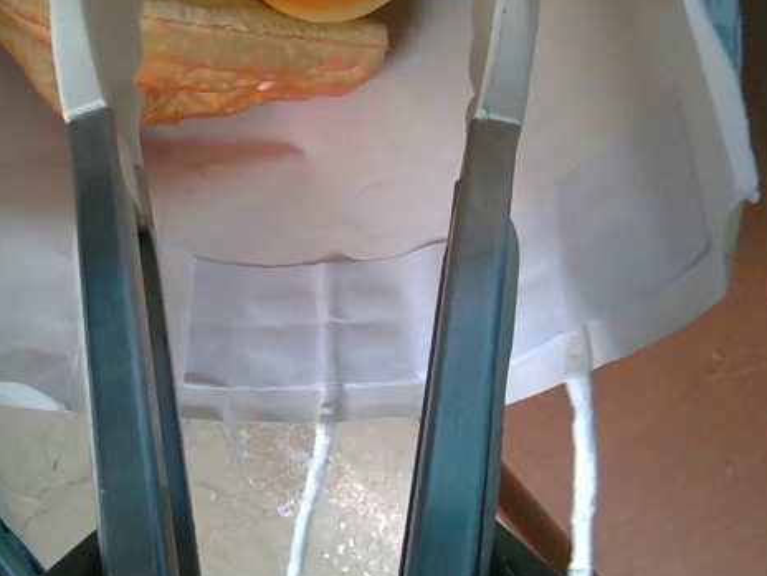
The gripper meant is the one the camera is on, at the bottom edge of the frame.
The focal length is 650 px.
how much do we shift the wrist sideways to center the fingers on the bread roll at (220,53)
(Unit: inches) 0.8 inches to the left
How far is the bread roll at (220,53) from the tool's pointing line, up or down, in the wrist camera image in inches? 2.3 inches up
Looking at this photo, what's the depth of the bread roll at (220,53) in inches? approx. 6.7 inches
